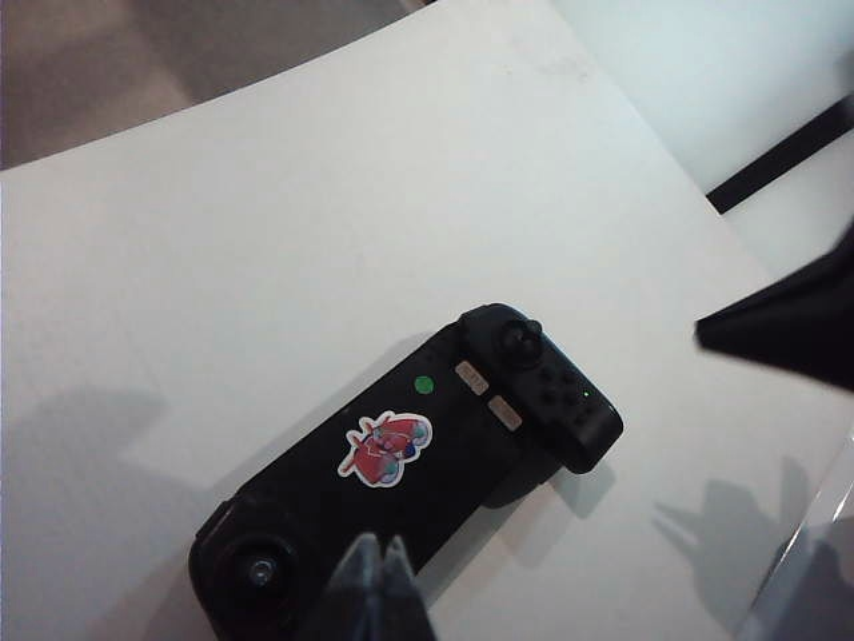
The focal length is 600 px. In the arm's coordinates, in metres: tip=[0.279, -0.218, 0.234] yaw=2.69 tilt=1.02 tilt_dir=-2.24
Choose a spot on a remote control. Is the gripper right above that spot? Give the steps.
Remote control: at (406, 468)
Going straight down, the gripper lands at: (264, 606)
Gap right in the picture ≈ 0.057 m
Gap up in the picture ≈ 0.062 m
Picture right, in the arm's axes = (cos(yaw), sin(yaw)) = (cos(2.69), sin(2.69)) = (-0.900, 0.436)
Picture up, in the arm's axes = (-sin(yaw), cos(yaw)) = (-0.436, -0.900)
Move = gap right · picture right + gap up · picture up = 0.057 · (-0.900, 0.436) + 0.062 · (-0.436, -0.900) = (-0.078, -0.031) m
New position = tip + move = (0.279, -0.218) + (-0.078, -0.031) = (0.201, -0.249) m
Length of the move = √((-0.078)² + (-0.031)²) = 0.084 m
Lined up (within 0.02 m)? 0.084 ≥ 0.02, so no
